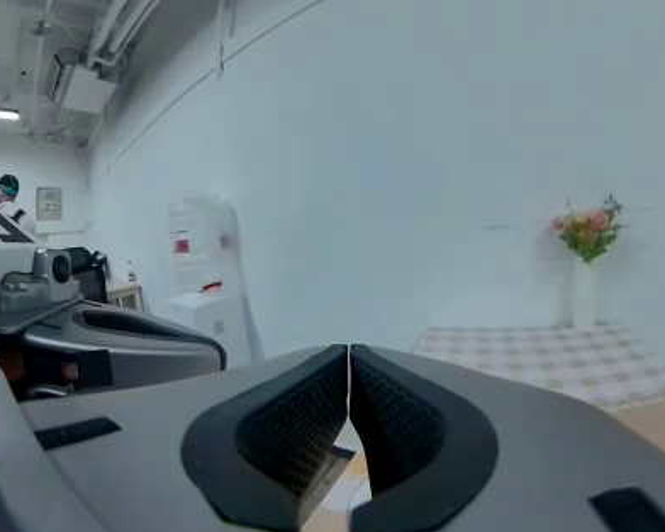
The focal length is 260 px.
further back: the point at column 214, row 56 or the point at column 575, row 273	point at column 214, row 56
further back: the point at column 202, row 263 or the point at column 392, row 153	point at column 202, row 263
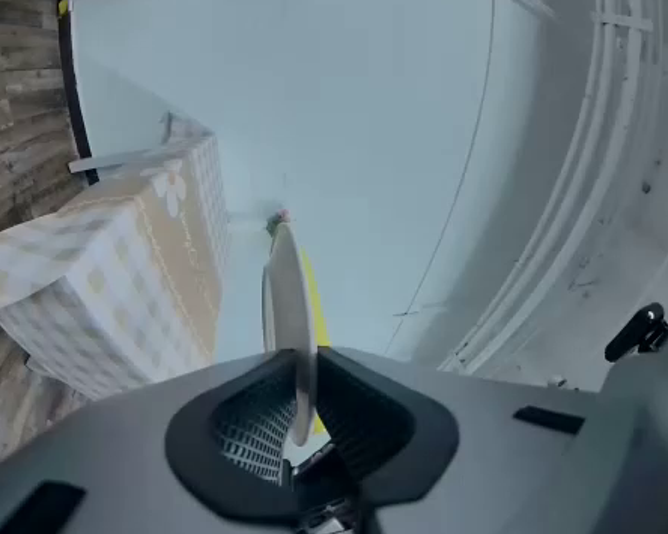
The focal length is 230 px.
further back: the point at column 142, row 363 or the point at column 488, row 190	point at column 488, row 190
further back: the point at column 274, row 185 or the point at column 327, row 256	point at column 327, row 256
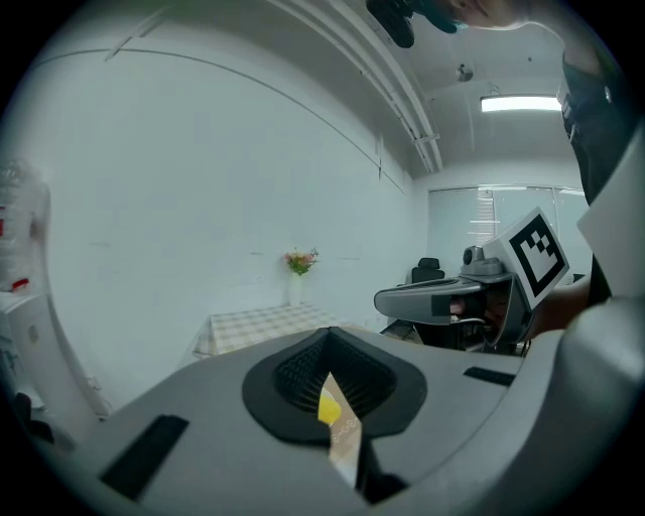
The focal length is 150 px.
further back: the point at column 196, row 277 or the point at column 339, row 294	point at column 339, row 294
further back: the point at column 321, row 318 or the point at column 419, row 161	point at column 419, row 161
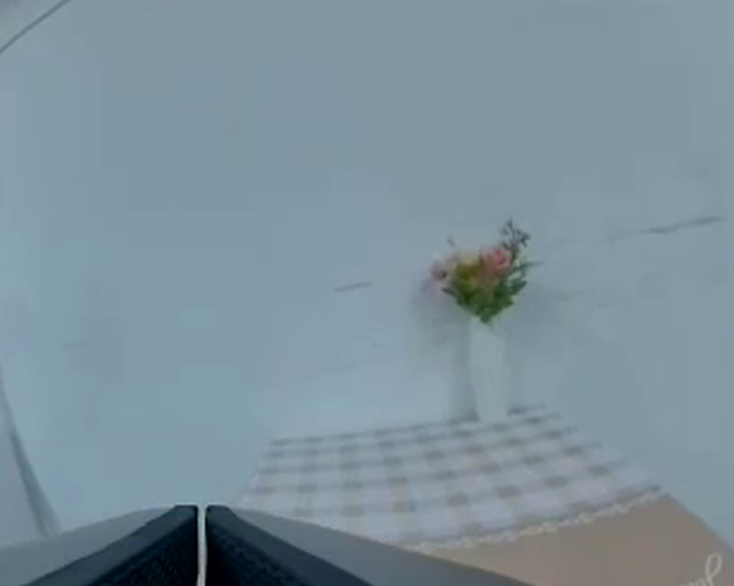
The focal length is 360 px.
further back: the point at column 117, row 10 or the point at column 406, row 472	point at column 117, row 10
